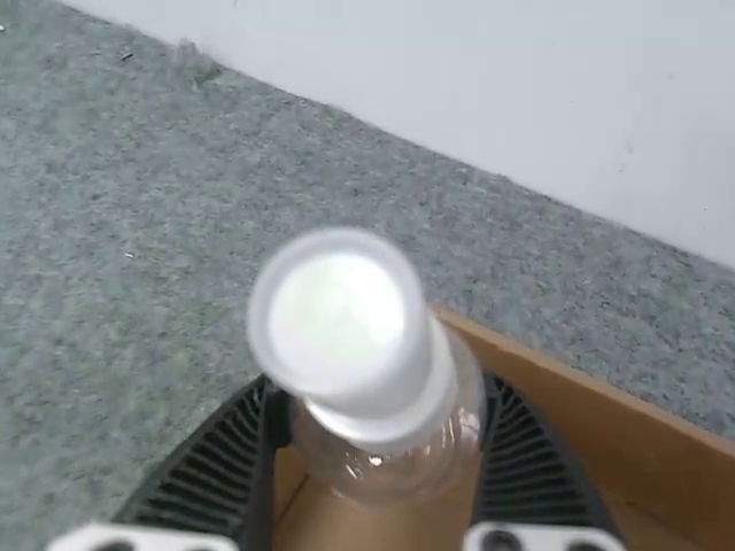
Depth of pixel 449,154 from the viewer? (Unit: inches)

Its depth is about 12 inches.

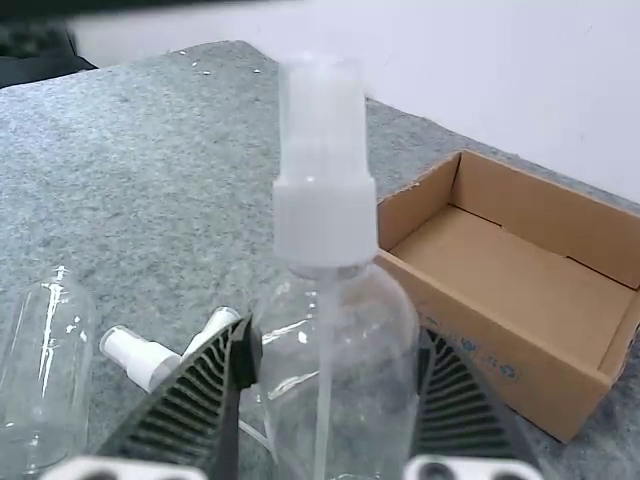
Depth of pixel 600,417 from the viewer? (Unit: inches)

Its depth is about 10 inches.

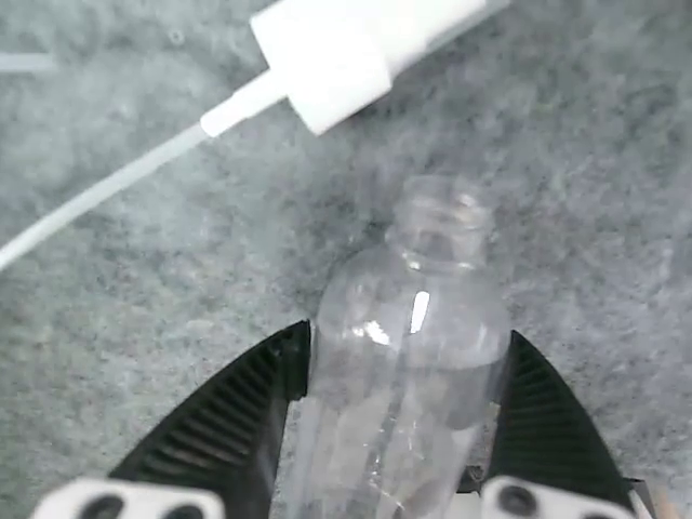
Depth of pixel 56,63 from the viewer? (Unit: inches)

Its depth is about 4 inches.

